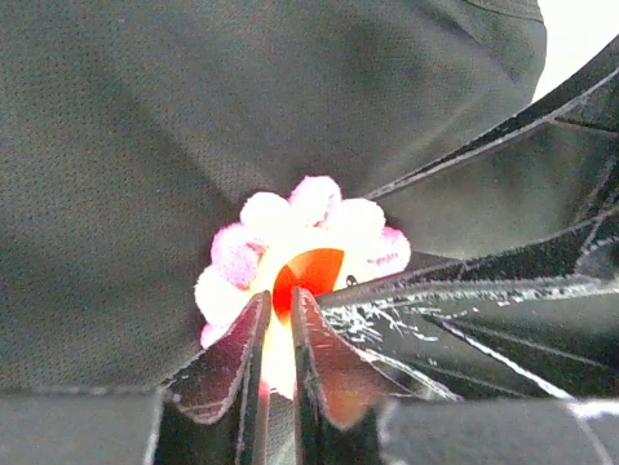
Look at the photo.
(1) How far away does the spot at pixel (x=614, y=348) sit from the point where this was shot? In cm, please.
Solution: 11.2
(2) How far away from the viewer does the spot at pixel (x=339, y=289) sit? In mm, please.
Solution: 143
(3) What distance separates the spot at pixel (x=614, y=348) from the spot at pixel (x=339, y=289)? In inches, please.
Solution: 2.6
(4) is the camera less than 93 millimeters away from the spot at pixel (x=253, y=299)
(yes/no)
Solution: No.
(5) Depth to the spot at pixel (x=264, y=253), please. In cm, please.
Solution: 14.7
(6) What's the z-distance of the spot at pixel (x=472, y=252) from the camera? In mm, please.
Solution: 170
